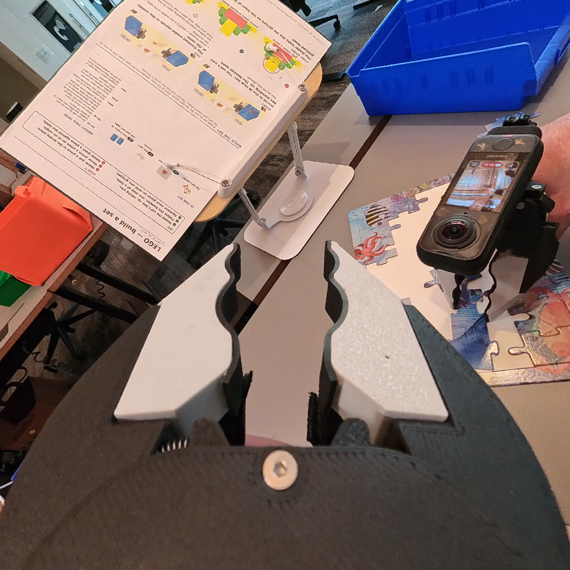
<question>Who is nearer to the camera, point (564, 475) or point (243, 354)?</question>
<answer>Point (564, 475).</answer>
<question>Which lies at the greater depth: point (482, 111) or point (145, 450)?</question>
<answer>Point (482, 111).</answer>
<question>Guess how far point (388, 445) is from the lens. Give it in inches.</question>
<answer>~2.6 inches.</answer>
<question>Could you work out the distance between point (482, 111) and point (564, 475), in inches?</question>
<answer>~19.3 inches.</answer>
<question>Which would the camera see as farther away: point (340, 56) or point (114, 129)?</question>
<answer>Point (340, 56).</answer>
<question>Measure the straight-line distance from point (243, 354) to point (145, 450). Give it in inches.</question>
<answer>~16.6 inches.</answer>
